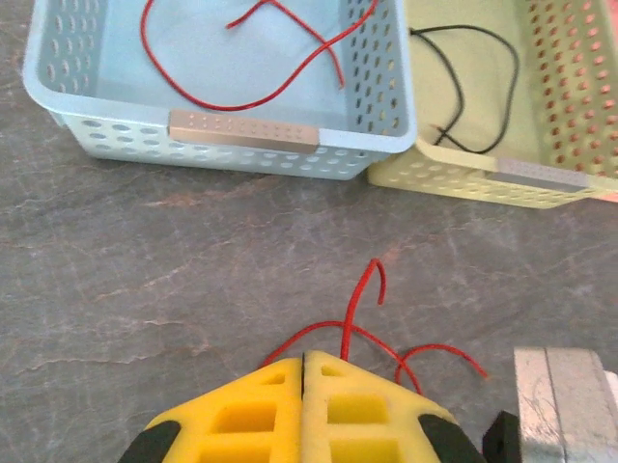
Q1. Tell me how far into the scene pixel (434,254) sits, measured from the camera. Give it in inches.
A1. The camera is 12.5 inches from pixel (434,254).

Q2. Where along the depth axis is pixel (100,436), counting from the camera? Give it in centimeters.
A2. I'd estimate 21.8 centimeters.

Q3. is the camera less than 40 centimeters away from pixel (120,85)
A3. Yes.

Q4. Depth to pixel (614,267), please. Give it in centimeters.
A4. About 37.8 centimeters.

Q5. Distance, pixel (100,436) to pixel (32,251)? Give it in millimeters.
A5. Around 118 millimeters.

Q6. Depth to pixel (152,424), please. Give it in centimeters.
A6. 6.1 centimeters, roughly.

